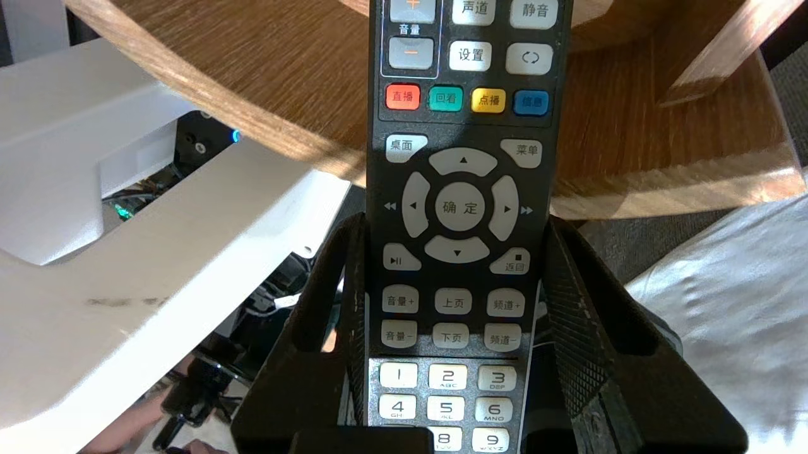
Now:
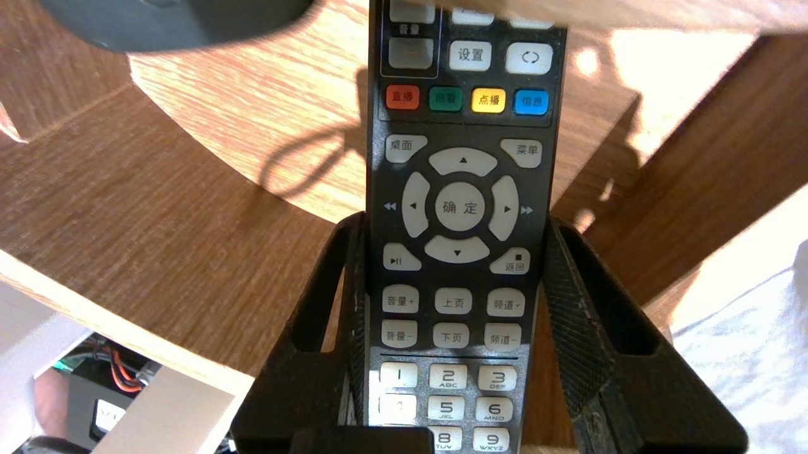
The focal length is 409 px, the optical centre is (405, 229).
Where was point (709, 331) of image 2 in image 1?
[788, 227]
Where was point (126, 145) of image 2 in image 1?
out of view
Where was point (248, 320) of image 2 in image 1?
[297, 85]
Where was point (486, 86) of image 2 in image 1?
moved
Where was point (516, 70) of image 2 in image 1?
moved
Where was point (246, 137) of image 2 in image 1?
out of view
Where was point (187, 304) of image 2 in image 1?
[238, 60]
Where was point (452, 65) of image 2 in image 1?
moved
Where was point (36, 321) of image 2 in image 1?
[98, 102]
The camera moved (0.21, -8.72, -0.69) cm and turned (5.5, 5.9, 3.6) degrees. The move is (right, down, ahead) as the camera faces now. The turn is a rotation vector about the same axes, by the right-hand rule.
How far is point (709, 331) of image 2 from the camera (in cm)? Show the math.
Match in image 1: (788, 227)
Lens distortion: small
Without the rotation = (788, 227) rotated by (-5.5, -5.9, -3.6) degrees = (717, 244)
Shift in y = 244 − 331 = -87 px
Pixels from centre = 244 − 229 = 15 px
Depth = (focal length × move down − pixels from centre × move ahead) ÷ shift = (409 × (-8.72) − 15 × (-0.69)) ÷ (-87) = (-3566.48 − (-10.35)) ÷ (-87) = -3556.13 ÷ (-87) = 40.9 cm
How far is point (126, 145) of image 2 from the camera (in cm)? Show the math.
Match in image 1: out of view, so can't triangulate
Depth ≈ 20.1 cm
